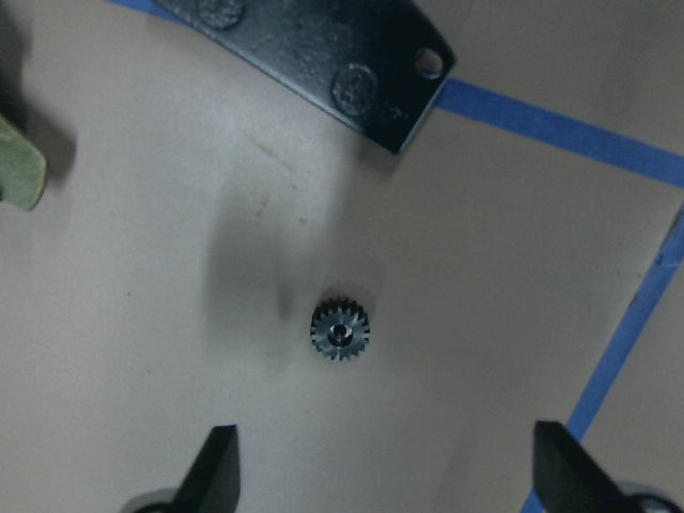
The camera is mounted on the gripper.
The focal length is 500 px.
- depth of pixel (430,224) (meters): 0.177
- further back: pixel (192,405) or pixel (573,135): pixel (192,405)
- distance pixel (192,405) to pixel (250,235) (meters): 0.076
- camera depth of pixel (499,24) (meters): 0.156
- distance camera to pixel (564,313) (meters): 0.190
